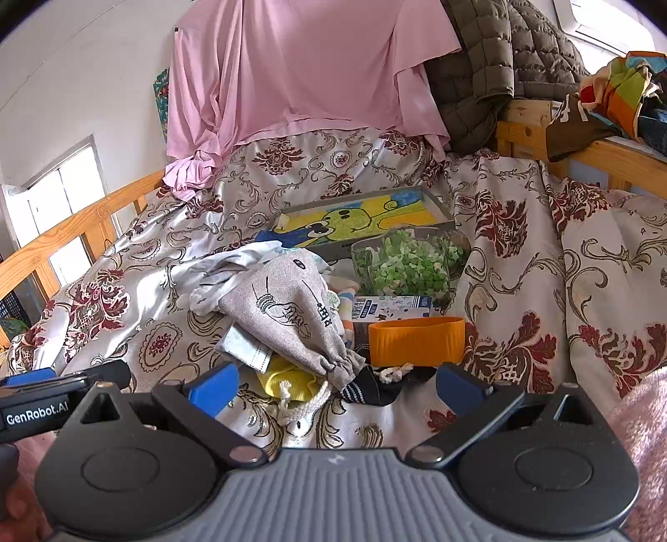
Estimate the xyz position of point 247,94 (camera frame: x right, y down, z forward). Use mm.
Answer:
(-366, -798, 1041)

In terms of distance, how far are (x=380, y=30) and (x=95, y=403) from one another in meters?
1.385

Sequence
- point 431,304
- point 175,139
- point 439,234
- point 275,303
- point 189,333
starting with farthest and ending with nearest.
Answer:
point 175,139, point 439,234, point 189,333, point 431,304, point 275,303

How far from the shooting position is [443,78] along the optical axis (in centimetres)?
76.4

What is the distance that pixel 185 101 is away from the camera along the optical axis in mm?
1050

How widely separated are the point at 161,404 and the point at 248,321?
19.4 centimetres

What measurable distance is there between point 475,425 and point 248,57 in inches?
55.63

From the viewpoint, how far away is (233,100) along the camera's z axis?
1033 mm

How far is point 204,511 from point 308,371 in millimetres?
243

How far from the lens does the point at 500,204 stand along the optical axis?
504mm

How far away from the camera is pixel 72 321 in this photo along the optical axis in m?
0.356

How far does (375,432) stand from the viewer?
24.7 centimetres

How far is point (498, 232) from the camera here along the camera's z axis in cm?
44.9

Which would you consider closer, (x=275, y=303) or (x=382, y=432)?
(x=382, y=432)

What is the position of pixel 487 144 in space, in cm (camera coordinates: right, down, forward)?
(45.4, -44.0, 78.0)

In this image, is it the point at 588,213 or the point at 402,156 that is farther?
the point at 402,156

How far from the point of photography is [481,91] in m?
0.639

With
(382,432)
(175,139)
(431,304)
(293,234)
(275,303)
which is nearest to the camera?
(382,432)

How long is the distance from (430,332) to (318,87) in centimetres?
113.6

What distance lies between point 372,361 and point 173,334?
26.0 centimetres

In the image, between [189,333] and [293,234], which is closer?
[189,333]

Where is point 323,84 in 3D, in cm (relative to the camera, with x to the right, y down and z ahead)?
(-5.5, -81.4, 102.6)

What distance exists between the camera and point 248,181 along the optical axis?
808mm
